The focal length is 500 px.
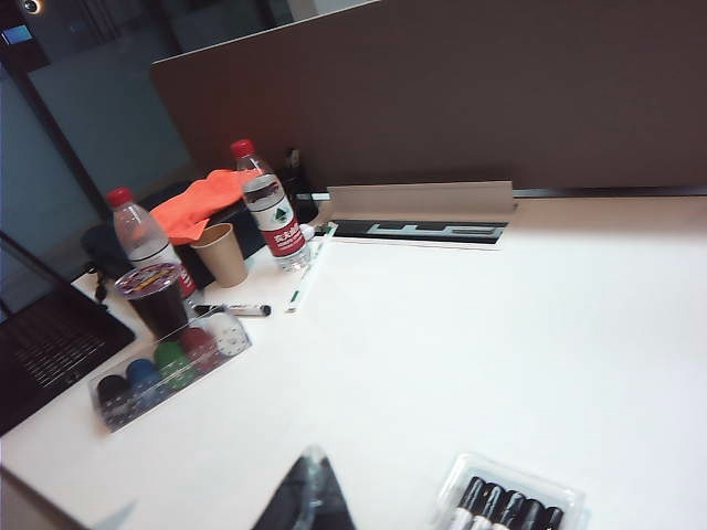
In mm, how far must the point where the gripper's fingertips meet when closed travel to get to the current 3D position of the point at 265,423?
509

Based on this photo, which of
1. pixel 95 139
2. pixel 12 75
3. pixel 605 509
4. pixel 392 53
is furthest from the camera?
pixel 95 139

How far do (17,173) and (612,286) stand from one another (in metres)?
2.904

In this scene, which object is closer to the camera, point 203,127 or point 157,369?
point 157,369

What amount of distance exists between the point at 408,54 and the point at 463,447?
1.854ft

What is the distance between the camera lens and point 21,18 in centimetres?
253.6

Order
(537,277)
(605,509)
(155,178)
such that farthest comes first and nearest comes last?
(155,178)
(537,277)
(605,509)

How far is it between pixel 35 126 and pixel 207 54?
2.215 meters

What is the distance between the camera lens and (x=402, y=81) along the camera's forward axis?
2.590 ft

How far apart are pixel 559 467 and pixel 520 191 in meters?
0.509

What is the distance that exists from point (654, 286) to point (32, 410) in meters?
0.844

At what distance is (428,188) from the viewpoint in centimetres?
85.5

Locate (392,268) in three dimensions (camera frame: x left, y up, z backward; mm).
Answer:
(-50, -8, -766)

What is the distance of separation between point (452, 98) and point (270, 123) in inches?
15.58

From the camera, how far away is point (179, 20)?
3.296 meters

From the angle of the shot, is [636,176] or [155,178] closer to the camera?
[636,176]

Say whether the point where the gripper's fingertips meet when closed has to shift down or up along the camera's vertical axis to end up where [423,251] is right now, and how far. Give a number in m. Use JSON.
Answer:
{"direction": "up", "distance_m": 0.056}

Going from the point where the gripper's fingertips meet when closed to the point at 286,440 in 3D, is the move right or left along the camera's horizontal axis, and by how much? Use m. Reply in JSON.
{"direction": "left", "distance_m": 0.070}

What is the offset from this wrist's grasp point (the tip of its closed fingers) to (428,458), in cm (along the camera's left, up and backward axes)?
(-7.3, -14.5, -37.5)

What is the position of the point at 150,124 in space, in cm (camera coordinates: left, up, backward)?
(131.0, 87.3, -316.4)

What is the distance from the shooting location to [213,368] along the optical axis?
2.252 feet

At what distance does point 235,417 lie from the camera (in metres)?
0.595

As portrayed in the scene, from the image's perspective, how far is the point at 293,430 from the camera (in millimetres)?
551

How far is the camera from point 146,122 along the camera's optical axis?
314.2 cm

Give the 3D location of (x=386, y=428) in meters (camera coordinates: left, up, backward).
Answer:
(-0.027, -0.169, -0.514)

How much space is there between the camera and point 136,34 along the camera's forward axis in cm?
306.0

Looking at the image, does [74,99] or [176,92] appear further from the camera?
[74,99]
